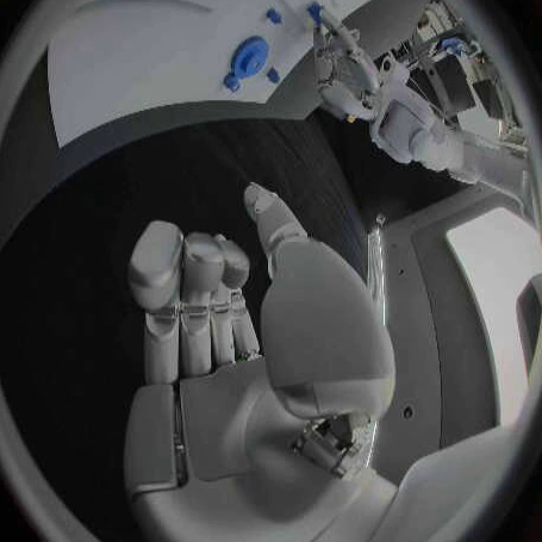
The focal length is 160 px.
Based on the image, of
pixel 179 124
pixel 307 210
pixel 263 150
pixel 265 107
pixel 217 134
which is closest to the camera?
pixel 179 124

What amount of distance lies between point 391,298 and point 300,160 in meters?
1.778

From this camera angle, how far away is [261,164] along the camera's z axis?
948mm

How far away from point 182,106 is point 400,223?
314.2 cm

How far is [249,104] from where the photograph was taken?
10.86 inches

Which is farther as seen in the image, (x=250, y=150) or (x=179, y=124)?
(x=250, y=150)

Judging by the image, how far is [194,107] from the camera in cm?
18.1

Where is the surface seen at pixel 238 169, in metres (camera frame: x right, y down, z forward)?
(-0.175, -0.453, 0.813)

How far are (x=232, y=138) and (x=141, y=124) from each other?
0.840 m

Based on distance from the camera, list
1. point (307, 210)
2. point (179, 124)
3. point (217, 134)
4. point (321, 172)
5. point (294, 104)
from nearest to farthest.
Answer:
point (179, 124) → point (294, 104) → point (217, 134) → point (307, 210) → point (321, 172)

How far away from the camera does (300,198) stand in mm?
1191

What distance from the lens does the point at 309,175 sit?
1.380m

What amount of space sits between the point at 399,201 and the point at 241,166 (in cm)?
281.0

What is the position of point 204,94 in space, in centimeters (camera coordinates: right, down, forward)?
(-9.6, -21.0, 16.8)

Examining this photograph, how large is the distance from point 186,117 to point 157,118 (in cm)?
5.4

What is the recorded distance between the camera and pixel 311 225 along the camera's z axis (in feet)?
4.034

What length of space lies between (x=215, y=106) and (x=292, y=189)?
992 millimetres

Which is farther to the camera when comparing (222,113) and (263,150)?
(263,150)

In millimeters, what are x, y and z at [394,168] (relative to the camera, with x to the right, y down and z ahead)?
(2067, -1323, 1993)

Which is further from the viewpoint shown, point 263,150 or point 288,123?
point 288,123

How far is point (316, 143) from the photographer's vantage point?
67.22 inches

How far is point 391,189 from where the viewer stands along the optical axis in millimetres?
2178

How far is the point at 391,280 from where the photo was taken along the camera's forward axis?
6.220 ft
